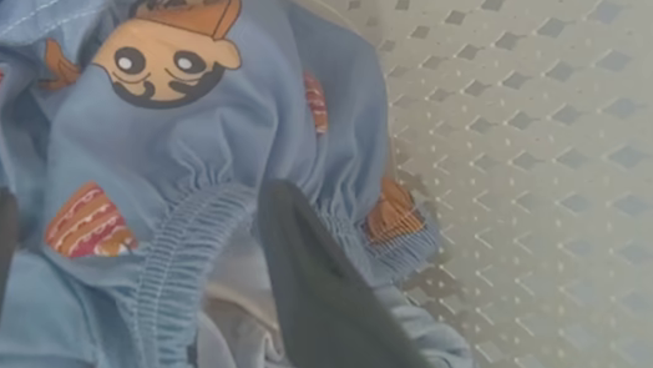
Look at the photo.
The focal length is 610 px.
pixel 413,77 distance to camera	21.0 cm
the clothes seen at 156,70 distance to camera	14.8 cm
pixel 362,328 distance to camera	7.8 cm
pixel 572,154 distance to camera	18.4 cm
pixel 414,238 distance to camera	21.2 cm
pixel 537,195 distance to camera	19.5 cm
